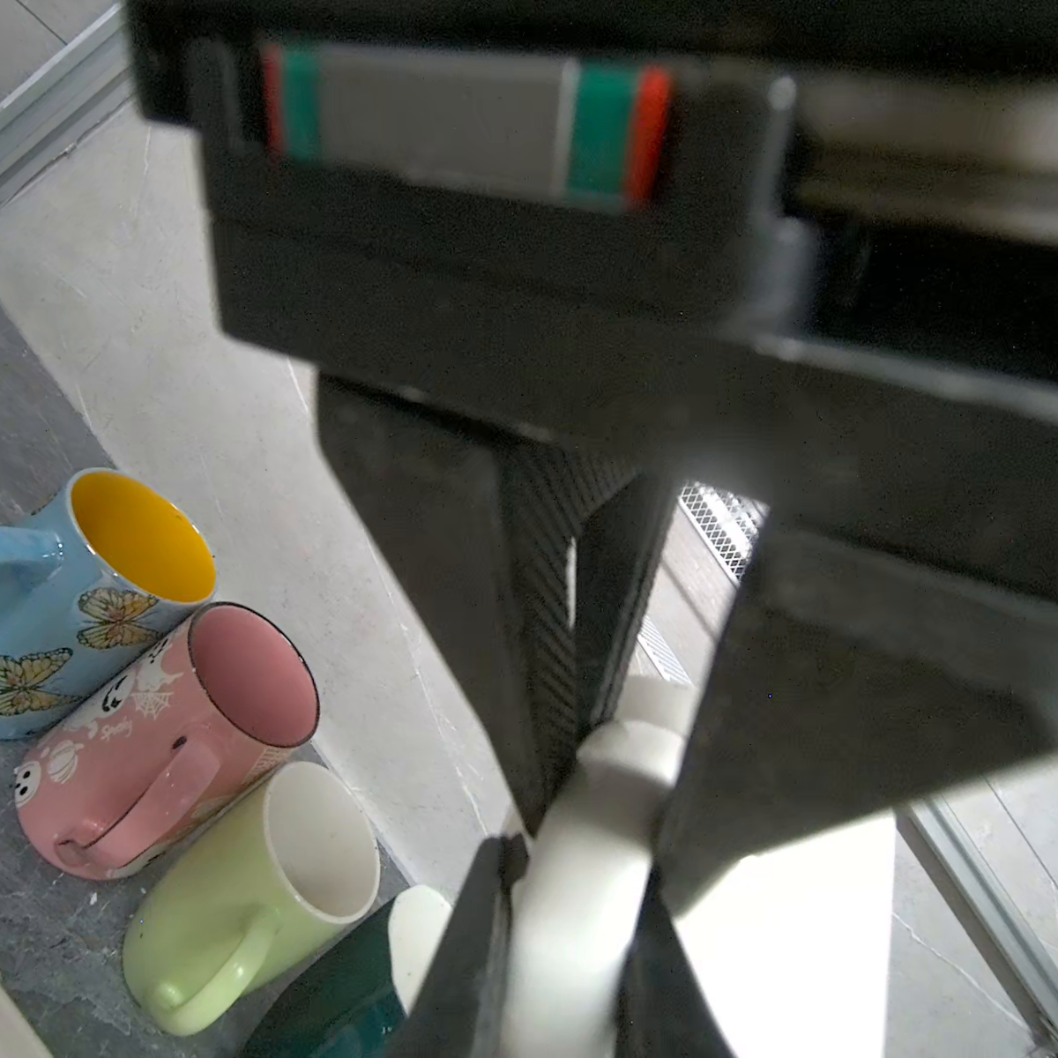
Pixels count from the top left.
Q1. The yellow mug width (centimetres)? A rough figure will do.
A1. 7 cm

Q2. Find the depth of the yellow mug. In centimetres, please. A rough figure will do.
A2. 27 cm

